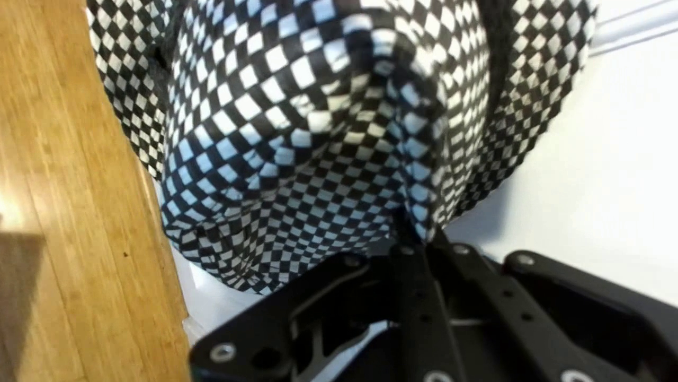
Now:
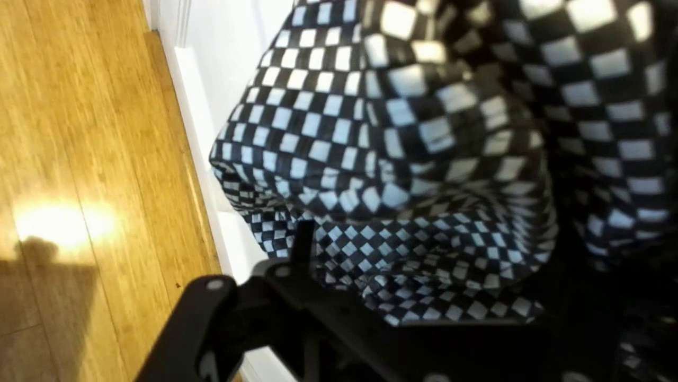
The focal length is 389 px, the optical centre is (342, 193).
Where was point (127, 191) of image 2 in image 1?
[73, 163]
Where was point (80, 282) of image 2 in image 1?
[25, 250]
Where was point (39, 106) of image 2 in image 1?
out of view
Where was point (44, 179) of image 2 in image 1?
out of view
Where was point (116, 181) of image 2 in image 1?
[62, 153]
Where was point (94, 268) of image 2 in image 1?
[39, 237]
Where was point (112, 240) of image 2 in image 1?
[58, 210]
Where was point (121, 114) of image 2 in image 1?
[66, 88]
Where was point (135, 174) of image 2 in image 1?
[81, 147]
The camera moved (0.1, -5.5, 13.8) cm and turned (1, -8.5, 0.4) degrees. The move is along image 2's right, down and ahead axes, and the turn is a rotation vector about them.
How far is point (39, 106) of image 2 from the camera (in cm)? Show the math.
Same point in image 1: out of view, so can't triangulate
Depth by eye ≈ 100.0 cm
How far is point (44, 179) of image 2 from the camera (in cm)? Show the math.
Same point in image 1: out of view, so can't triangulate
Depth by eye ≈ 99.4 cm
